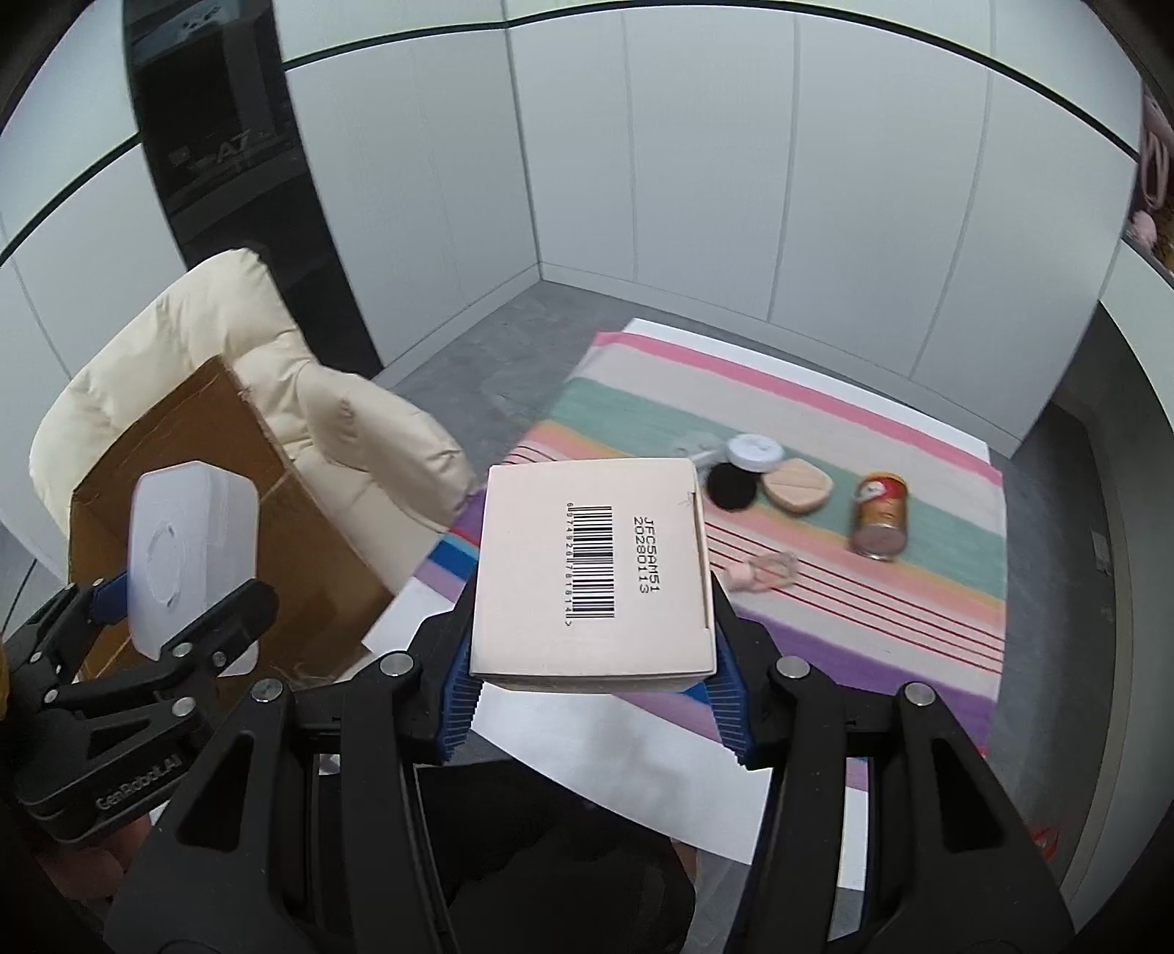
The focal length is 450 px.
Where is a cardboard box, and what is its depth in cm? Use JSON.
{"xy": [593, 571], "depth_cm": 8.8}
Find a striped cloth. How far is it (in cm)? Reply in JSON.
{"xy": [878, 627], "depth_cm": 31.5}
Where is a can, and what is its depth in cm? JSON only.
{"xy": [882, 494], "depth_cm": 34.3}
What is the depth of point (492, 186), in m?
1.255
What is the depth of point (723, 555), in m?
0.379
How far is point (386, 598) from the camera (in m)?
0.380
